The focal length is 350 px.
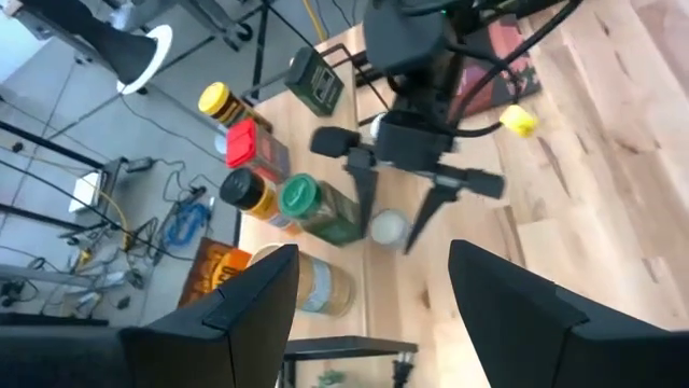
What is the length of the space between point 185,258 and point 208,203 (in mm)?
340

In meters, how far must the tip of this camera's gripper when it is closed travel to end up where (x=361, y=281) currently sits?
0.283

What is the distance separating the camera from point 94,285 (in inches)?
90.54

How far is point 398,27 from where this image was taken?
0.805 ft

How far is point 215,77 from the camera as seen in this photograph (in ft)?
8.596

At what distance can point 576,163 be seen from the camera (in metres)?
0.454

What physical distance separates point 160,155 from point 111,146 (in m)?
0.884

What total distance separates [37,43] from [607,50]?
17.738ft

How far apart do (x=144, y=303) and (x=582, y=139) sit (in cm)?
228.3

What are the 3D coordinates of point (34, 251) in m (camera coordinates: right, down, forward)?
(-2.642, 0.457, 2.919)

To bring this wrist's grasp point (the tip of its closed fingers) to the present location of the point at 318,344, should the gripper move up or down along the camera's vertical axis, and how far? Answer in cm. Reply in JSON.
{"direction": "down", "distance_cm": 12.6}

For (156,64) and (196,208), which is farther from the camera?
(196,208)

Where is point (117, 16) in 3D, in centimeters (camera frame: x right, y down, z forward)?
(-189.9, -149.5, 285.5)

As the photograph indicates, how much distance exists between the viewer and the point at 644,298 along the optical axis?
14.61 inches

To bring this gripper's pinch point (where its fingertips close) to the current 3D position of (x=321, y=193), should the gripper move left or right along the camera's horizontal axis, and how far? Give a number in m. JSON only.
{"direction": "left", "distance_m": 0.035}

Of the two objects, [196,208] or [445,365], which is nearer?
[445,365]

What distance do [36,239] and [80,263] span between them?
0.846 m

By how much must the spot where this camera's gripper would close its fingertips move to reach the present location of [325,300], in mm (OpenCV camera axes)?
(-31, 79, 223)

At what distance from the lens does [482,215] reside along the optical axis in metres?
0.490

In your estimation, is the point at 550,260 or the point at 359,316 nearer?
the point at 359,316

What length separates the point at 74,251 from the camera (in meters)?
2.654

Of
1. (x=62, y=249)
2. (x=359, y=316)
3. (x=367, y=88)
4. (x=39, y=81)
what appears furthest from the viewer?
(x=39, y=81)

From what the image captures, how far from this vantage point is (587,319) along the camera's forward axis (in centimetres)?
6.0

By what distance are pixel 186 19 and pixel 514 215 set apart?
365.4cm

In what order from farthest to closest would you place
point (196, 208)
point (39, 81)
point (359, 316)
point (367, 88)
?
point (39, 81) → point (196, 208) → point (367, 88) → point (359, 316)

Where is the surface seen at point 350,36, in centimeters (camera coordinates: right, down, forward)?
(0.7, -36.2, 78.1)

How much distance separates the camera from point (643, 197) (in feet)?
1.328
